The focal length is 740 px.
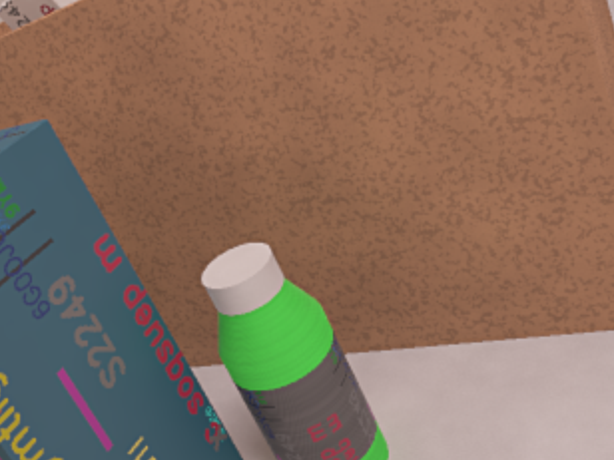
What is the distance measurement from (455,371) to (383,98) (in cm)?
13.5

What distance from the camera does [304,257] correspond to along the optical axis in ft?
1.227

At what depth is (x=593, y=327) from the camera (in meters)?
0.352

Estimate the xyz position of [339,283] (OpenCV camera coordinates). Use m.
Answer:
(0.015, 0.026, 0.377)

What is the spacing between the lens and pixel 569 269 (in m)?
0.338

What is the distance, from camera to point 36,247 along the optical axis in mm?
258

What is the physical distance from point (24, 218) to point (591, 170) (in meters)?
0.219

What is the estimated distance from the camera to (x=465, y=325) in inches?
14.58

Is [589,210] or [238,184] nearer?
[589,210]

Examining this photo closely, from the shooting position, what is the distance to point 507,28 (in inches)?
11.24

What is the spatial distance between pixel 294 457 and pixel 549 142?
162 millimetres

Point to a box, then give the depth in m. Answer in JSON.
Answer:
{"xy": [50, 369], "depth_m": 0.262}

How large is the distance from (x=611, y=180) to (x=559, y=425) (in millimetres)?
99

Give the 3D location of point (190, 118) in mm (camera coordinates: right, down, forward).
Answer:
(-56, -53, 345)

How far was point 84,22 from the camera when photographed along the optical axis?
33.0 centimetres

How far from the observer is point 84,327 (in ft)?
0.901
